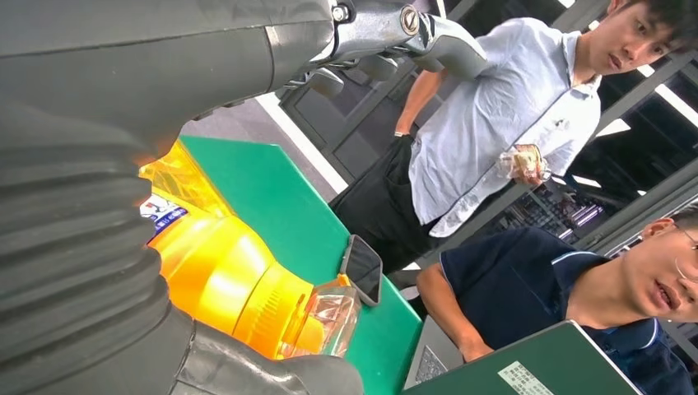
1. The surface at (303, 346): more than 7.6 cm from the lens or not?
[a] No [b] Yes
b
